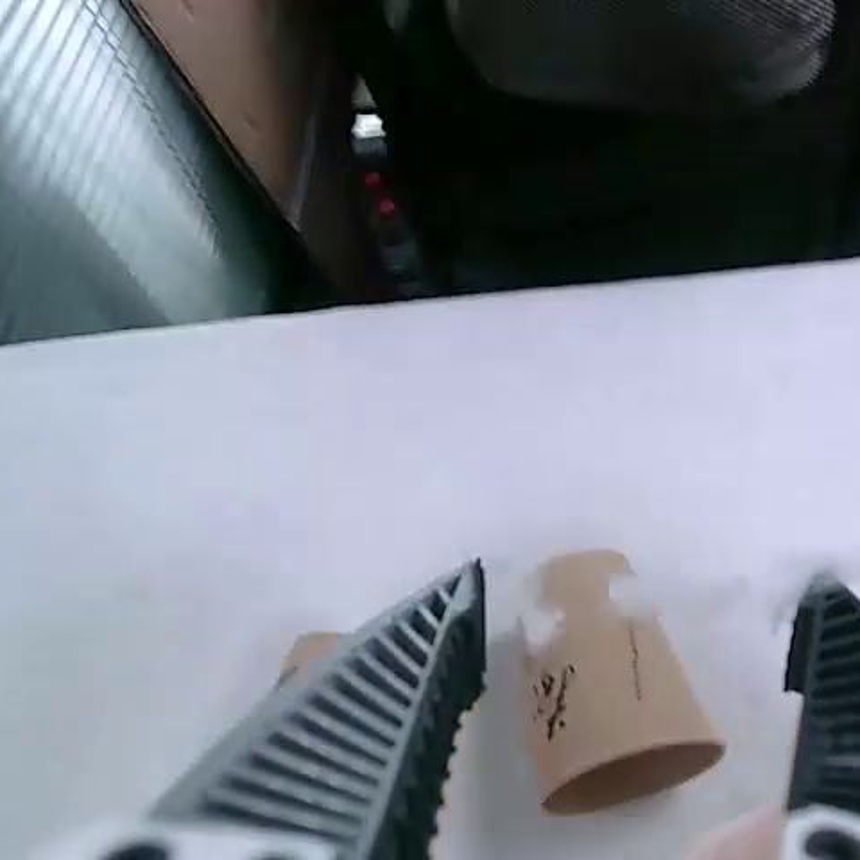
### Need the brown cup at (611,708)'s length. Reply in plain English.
close to 9.5 centimeters

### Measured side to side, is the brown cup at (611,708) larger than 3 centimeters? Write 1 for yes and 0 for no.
1

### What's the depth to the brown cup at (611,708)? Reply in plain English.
It's 27.0 centimeters away.

